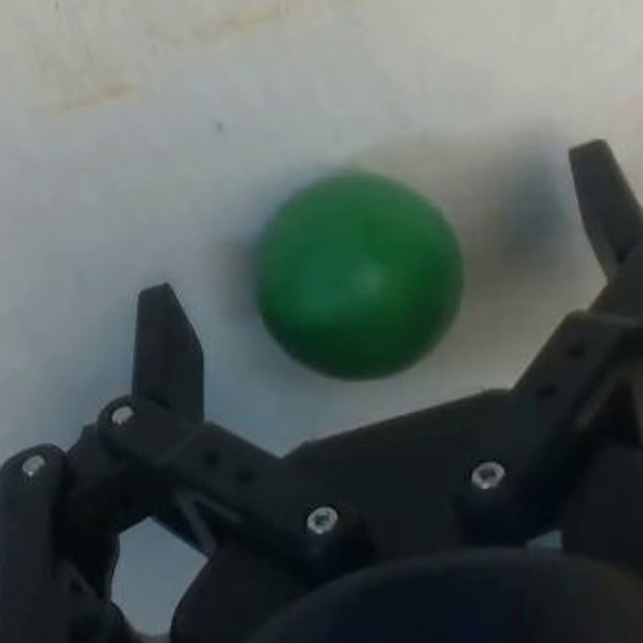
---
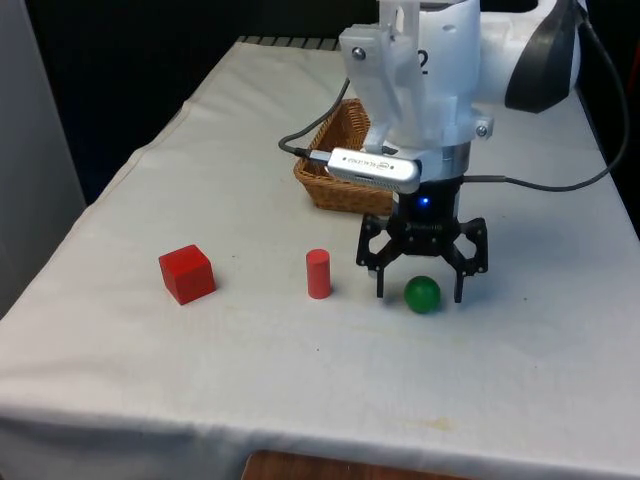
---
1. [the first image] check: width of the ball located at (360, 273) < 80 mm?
yes
